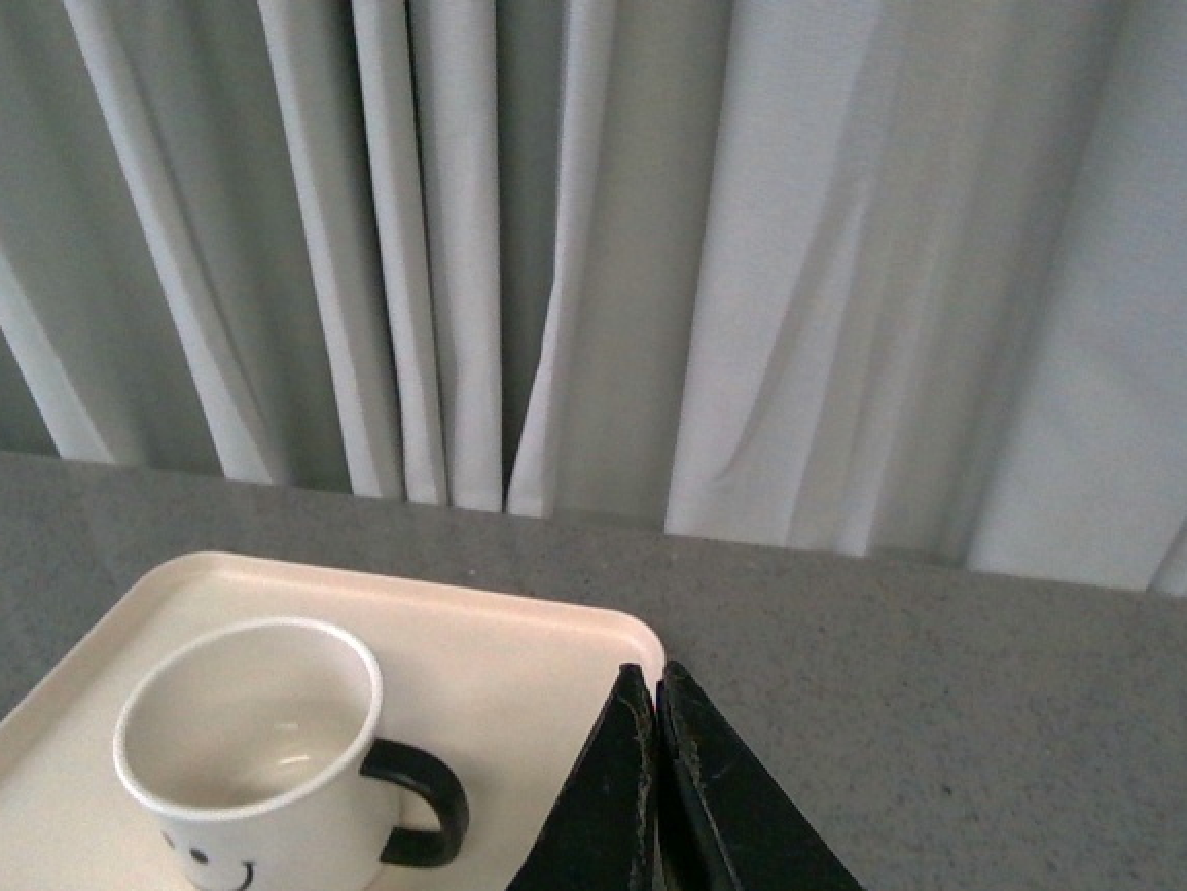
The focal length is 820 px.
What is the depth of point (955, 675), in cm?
43.2
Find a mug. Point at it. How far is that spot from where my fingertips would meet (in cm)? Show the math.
Where the fingertips would meet: at (651, 687), depth ≈ 10.0 cm
Mug: at (245, 745), depth ≈ 35.5 cm
Ahead = object depth - fingertip depth = 35.5 - 10.0 = 25.5 cm
Right of the fingertips ≈ -15.6 cm
Down from the fingertips ≈ 8.3 cm
Straight-line distance = √(ahead² + right² + down²) = √(25.5² + (-15.6)² + 8.3²) = 31.0 cm
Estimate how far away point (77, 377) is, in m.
0.555
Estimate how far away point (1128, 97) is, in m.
0.346
